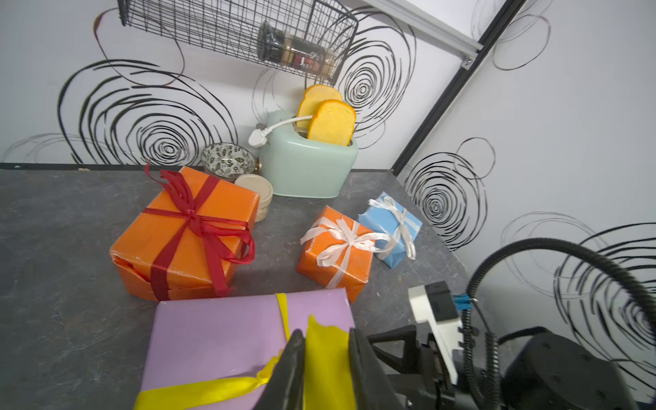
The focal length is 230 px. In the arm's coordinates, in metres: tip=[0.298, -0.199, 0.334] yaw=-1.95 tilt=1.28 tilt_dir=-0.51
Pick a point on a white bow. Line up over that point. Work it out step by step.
White bow: pixel (345, 236)
Where the gripper would land: (325, 336)
Offset right in the image ~ 0.142 m
Offset up in the image ~ 0.259 m
Image right, in the arm's axes = (cos(yaw), sin(yaw)) = (cos(-1.95), sin(-1.95)) = (-0.370, -0.929)
Image up, in the arm's axes = (-sin(yaw), cos(yaw)) = (0.929, -0.370)
Move = offset right * image right + offset up * image up = 0.142 * (-0.370, -0.929) + 0.259 * (0.929, -0.370) = (0.188, -0.228) m
Target = tip + move = (0.298, -0.199) + (0.188, -0.228) = (0.486, -0.427) m
Distance to move = sqrt(0.188**2 + (-0.228)**2) = 0.296 m
Lined up already (within 0.02 m)? 0.296 >= 0.02, so no
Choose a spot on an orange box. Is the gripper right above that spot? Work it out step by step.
Orange box: pixel (231, 199)
Where the gripper would land: (325, 336)
Offset right in the image ~ -0.085 m
Offset up in the image ~ 0.259 m
Image right, in the arm's axes = (cos(yaw), sin(yaw)) = (cos(-1.95), sin(-1.95)) = (-0.370, -0.929)
Image up, in the arm's axes = (-sin(yaw), cos(yaw)) = (0.929, -0.370)
Move = offset right * image right + offset up * image up = -0.085 * (-0.370, -0.929) + 0.259 * (0.929, -0.370) = (0.272, -0.017) m
Target = tip + move = (0.298, -0.199) + (0.272, -0.017) = (0.570, -0.216) m
Distance to move = sqrt(0.272**2 + (-0.017)**2) = 0.273 m
Lined up (within 0.02 m)? 0.273 >= 0.02, so no
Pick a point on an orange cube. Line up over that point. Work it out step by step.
Orange cube: pixel (358, 275)
Where the gripper would land: (325, 336)
Offset right in the image ~ 0.168 m
Offset up in the image ~ 0.188 m
Image right, in the arm's axes = (cos(yaw), sin(yaw)) = (cos(-1.95), sin(-1.95)) = (-0.370, -0.929)
Image up, in the arm's axes = (-sin(yaw), cos(yaw)) = (0.929, -0.370)
Move = offset right * image right + offset up * image up = 0.168 * (-0.370, -0.929) + 0.188 * (0.929, -0.370) = (0.112, -0.226) m
Target = tip + move = (0.298, -0.199) + (0.112, -0.226) = (0.410, -0.425) m
Distance to move = sqrt(0.112**2 + (-0.226)**2) = 0.252 m
Lined up already (within 0.02 m)? 0.252 >= 0.02, so no
